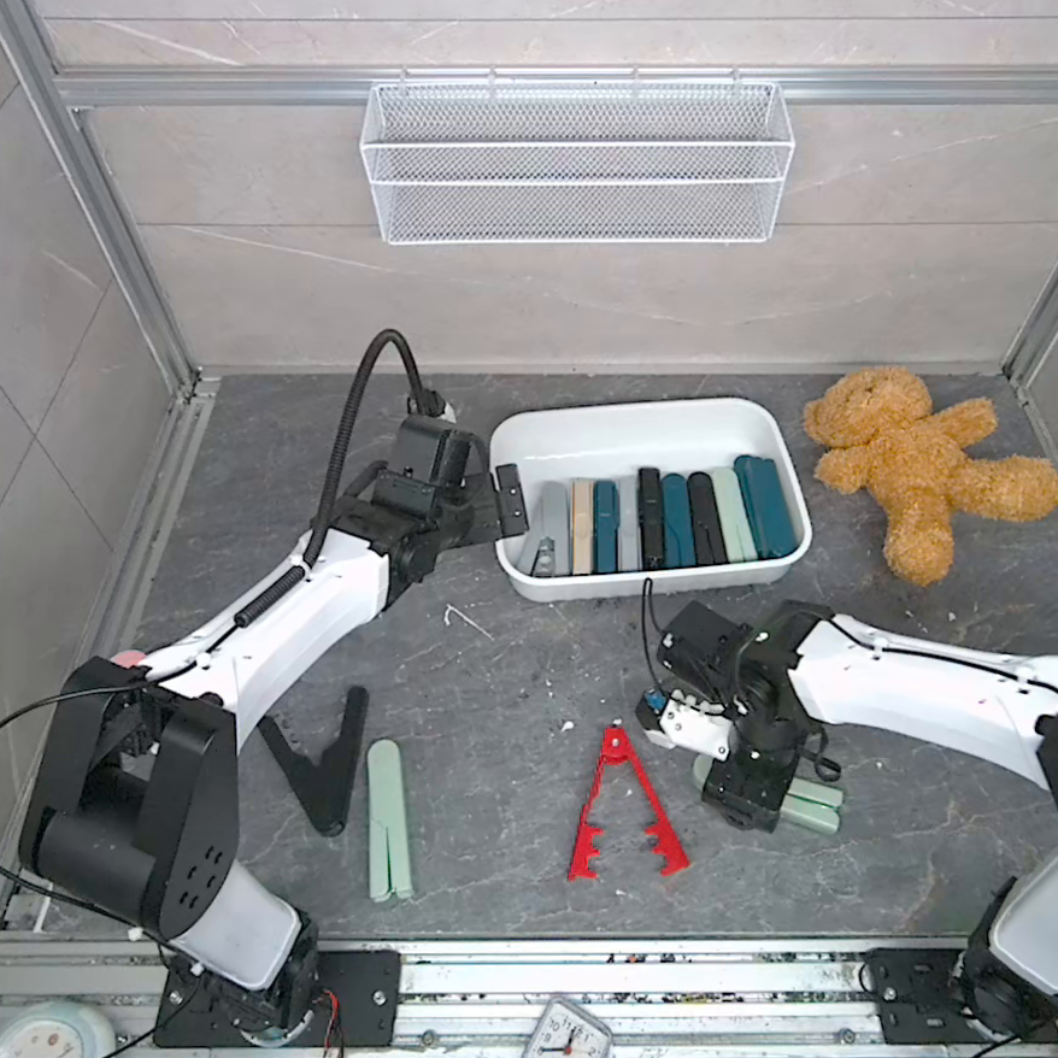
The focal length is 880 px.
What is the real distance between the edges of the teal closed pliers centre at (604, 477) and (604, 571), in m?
0.121
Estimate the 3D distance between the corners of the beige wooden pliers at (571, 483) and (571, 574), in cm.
11.3
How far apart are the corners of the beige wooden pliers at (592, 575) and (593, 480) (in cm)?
12.1
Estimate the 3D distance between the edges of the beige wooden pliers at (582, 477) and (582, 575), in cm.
12.4
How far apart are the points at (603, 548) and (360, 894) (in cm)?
42.5
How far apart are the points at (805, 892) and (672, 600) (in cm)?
32.0
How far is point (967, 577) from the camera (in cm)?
102.9
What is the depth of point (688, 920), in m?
0.796
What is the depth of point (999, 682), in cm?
51.1
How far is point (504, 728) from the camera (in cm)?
90.8
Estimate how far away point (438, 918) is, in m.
0.797
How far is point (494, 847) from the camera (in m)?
0.835
